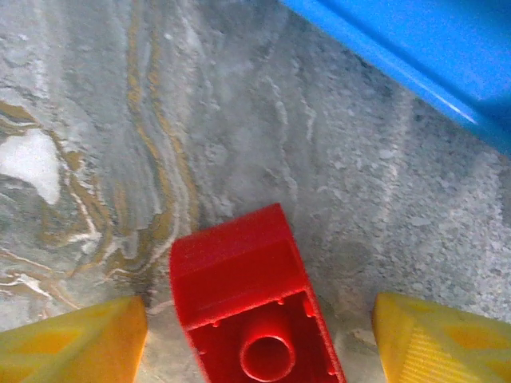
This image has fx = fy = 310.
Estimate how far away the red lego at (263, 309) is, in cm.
7.4
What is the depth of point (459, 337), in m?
0.071
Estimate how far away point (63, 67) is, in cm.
8.6
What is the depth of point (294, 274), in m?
0.072
